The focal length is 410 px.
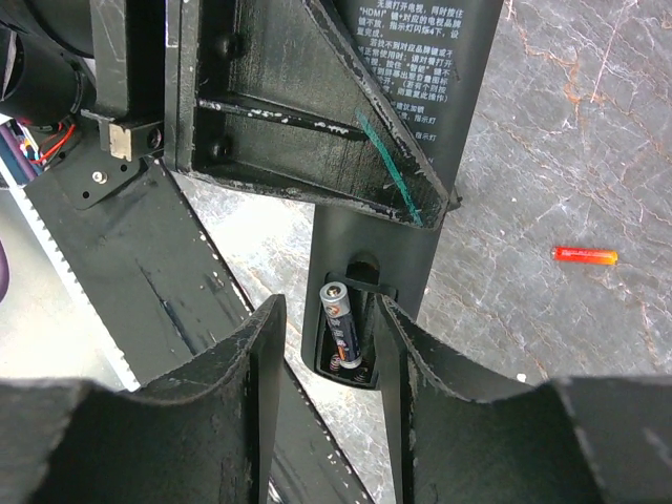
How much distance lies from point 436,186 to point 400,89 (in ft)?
0.098

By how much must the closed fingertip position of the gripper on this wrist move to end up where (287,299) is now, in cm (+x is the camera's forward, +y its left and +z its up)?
(18.2, 3.6, -2.0)

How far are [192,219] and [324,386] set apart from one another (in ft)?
0.569

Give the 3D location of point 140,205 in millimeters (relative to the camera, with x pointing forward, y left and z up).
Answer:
(341, 162, 39)

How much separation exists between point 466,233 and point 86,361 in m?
0.333

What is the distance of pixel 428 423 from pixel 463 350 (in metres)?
0.265

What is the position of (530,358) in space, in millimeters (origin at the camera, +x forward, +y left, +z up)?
(311, -150, -81)

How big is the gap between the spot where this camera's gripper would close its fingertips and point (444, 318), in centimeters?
19.3

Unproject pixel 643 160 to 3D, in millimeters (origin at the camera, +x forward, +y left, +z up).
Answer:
(302, -230, 69)

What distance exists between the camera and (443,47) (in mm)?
110

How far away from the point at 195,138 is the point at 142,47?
0.026 metres

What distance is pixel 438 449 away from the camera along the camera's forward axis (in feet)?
0.209

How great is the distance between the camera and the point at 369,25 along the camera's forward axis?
112 millimetres

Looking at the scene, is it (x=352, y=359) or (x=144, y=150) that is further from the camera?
(x=352, y=359)

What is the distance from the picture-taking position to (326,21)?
104 mm

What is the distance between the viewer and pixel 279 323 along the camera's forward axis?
13.5cm

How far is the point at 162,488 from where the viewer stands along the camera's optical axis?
0.170ft

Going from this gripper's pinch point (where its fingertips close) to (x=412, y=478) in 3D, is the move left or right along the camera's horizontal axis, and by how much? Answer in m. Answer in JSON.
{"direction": "right", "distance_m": 0.019}

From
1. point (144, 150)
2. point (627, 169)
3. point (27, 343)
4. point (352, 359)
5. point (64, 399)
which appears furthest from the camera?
point (27, 343)

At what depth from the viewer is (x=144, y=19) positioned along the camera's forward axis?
10.5 cm

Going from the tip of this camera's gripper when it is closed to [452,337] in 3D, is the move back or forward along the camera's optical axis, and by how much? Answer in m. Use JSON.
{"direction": "forward", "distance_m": 0.168}

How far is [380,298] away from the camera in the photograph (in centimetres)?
13.9

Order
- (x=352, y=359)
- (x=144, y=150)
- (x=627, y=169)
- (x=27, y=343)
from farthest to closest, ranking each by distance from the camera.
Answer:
(x=27, y=343), (x=627, y=169), (x=352, y=359), (x=144, y=150)

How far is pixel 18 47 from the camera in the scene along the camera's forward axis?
0.276m

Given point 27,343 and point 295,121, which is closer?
point 295,121

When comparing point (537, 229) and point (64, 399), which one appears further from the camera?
point (537, 229)

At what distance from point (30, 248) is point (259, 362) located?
355mm
